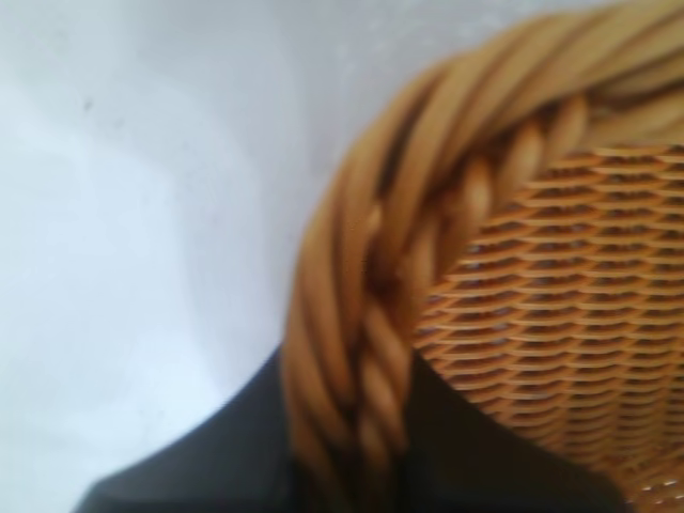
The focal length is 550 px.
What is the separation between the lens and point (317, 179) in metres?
0.159

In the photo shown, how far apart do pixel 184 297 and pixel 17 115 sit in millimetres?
63

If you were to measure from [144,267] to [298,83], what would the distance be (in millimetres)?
67

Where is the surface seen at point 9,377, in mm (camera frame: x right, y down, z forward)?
(-96, 39, 158)

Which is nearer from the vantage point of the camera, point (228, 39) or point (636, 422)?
point (228, 39)

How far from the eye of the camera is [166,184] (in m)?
0.150

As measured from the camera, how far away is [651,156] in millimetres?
151

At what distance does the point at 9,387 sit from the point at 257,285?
7.5 cm

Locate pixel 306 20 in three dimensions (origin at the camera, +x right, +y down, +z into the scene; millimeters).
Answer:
(-11, -57, 144)

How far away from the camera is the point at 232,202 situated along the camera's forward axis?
0.156m

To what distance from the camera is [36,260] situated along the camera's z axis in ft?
0.487

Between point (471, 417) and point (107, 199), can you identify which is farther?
point (107, 199)

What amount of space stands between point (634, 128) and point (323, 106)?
81mm

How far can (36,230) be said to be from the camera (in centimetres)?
14.6

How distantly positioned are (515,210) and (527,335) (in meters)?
0.041

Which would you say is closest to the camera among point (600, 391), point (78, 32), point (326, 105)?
point (78, 32)

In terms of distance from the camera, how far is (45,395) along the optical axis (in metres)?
0.163

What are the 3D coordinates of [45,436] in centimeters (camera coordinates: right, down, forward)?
(-9.1, 5.9, 16.7)

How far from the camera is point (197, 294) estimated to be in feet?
0.535

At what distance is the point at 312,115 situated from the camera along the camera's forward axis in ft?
0.501

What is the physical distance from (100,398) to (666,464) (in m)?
0.190

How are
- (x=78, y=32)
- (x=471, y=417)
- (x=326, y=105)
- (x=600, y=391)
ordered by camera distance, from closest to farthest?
(x=471, y=417)
(x=78, y=32)
(x=326, y=105)
(x=600, y=391)

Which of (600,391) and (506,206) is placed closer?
(506,206)
